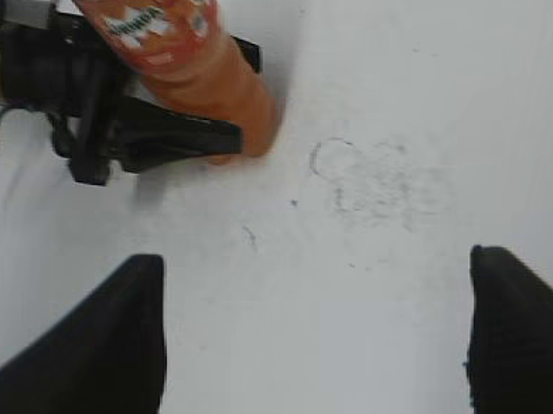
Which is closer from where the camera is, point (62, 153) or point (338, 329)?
point (338, 329)

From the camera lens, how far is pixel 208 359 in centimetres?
40.9

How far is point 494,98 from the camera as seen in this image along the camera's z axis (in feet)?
1.39

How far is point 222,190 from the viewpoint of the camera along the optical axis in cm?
45.1

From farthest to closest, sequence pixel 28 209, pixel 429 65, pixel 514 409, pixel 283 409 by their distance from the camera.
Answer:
1. pixel 28 209
2. pixel 429 65
3. pixel 283 409
4. pixel 514 409

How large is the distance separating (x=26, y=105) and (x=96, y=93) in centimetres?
5.3

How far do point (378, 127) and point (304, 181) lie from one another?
0.06 m

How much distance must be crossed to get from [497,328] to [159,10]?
0.26 metres

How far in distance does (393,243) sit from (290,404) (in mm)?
106

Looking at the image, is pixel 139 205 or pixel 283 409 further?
pixel 139 205

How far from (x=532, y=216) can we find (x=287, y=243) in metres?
0.14

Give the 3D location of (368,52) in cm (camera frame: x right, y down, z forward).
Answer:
(6.2, -10.5, 46.3)

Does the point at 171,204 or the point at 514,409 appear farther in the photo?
the point at 171,204

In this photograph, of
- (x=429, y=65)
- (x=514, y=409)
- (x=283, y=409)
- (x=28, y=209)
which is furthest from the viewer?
(x=28, y=209)

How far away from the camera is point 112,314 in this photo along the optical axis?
98 mm

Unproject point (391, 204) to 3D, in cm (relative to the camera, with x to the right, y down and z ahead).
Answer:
(6.9, -0.2, 41.4)

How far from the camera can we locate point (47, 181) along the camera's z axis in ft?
1.62

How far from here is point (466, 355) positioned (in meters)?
0.37

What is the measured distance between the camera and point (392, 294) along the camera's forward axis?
1.286 feet

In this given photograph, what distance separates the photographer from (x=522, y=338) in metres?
0.09

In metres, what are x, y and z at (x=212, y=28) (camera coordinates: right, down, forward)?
(-0.033, -0.093, 0.360)

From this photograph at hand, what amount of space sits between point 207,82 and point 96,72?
6.9 centimetres

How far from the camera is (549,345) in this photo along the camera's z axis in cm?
8.6
